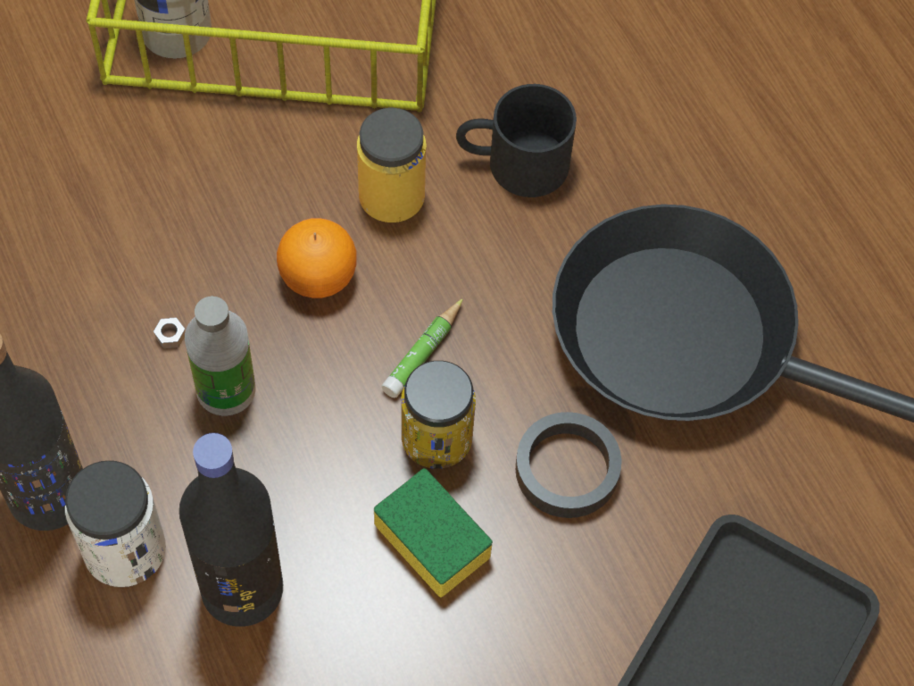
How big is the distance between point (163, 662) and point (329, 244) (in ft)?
1.40

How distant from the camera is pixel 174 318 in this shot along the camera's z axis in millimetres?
1778

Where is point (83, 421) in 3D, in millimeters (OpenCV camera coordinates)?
(-358, 75, 1738)

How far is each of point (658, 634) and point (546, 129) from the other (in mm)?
554

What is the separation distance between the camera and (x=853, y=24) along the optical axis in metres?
1.99

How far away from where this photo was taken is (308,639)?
1.64 meters

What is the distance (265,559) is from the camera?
5.056 ft

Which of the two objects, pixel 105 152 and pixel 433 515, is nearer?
pixel 433 515

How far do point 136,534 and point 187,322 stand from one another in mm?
289

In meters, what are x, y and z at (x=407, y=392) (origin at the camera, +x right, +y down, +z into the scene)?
(-0.045, 0.045, 1.646)

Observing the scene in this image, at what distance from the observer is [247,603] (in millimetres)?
1597

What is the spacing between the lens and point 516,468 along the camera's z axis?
1.72m

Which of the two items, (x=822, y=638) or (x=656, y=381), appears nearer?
(x=822, y=638)

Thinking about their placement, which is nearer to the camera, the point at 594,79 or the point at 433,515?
the point at 433,515

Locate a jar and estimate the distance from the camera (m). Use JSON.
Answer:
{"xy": [115, 523], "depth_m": 1.555}

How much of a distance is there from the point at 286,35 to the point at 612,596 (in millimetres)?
646

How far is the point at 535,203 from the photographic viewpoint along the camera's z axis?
6.129 feet

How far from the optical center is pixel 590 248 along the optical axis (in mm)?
1808
